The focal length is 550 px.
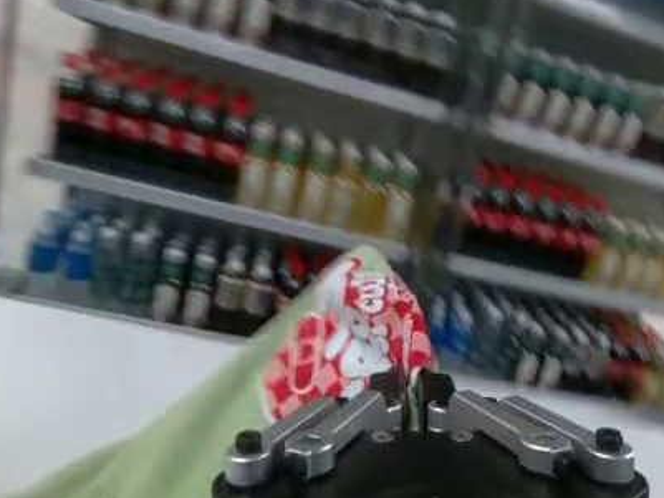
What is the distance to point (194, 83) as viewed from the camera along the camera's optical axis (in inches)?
53.77

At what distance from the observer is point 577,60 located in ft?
5.040

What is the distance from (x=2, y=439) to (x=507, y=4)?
3.885 feet

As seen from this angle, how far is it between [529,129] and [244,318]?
864 millimetres

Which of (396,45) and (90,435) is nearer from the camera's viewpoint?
(90,435)

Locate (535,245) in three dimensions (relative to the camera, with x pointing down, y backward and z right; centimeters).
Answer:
(-0.9, -143.7, 55.6)

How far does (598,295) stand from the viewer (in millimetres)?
1437

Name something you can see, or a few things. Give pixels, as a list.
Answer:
- shirt (259, 416)

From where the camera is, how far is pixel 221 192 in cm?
132.2

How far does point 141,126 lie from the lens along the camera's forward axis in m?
1.244

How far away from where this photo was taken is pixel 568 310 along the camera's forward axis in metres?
1.685

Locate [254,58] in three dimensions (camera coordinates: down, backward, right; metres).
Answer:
(-0.416, -1.208, -0.167)

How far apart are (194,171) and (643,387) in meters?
1.390

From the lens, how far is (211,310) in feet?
4.609

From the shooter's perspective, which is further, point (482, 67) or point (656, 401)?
point (656, 401)

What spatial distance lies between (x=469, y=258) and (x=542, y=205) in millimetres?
249

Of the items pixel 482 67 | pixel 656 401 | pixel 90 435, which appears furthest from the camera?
pixel 656 401

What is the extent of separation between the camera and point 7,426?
39.7 centimetres
